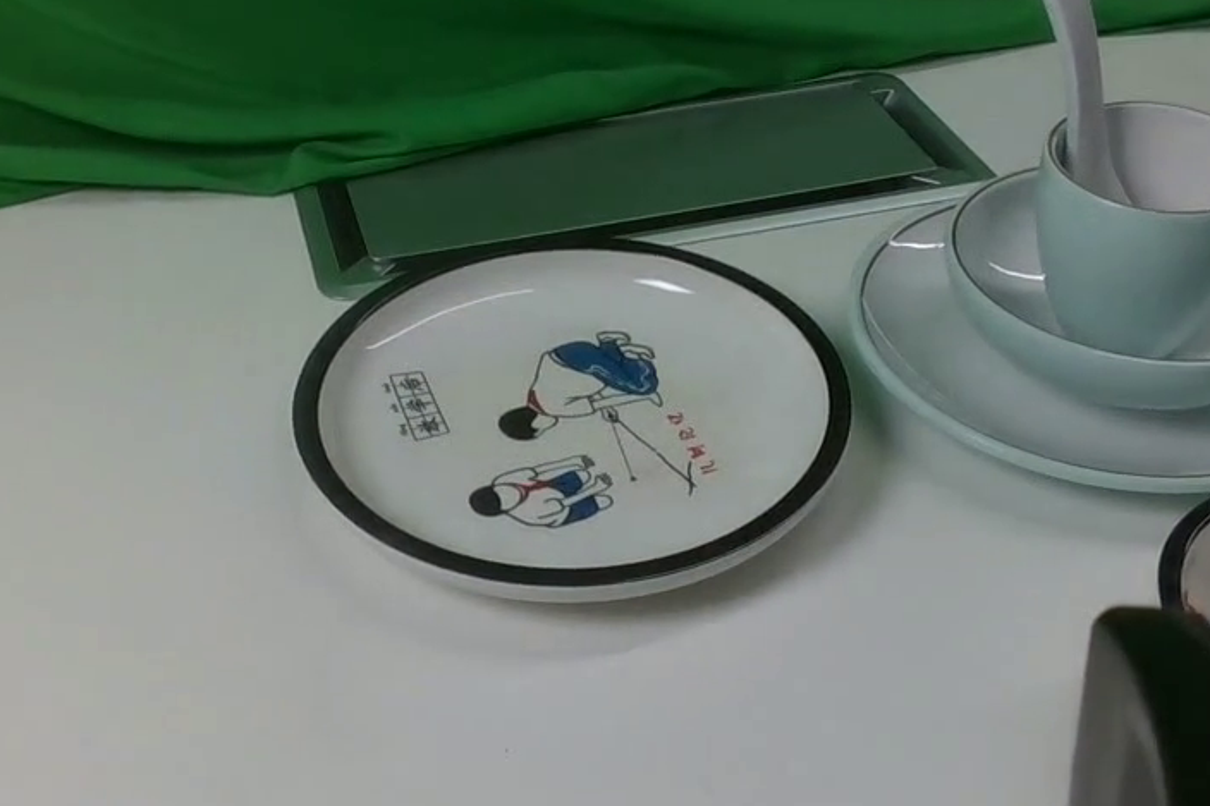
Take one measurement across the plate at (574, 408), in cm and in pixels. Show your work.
True size ~ 18.6 cm
Edge pixels: (294, 421), (849, 421)
Size in pixels = 849 - 294 = 555 px
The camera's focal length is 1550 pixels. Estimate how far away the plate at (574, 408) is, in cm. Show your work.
Distance from the camera = focal length * true size / size in pixels = 1550 * 18.6 / 555 = 51.9 cm
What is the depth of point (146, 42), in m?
0.662
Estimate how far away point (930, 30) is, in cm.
77.4
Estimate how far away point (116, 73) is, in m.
0.665
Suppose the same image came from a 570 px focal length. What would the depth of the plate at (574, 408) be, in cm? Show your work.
Distance from the camera = focal length * true size / size in pixels = 570 * 18.6 / 555 = 19.1 cm
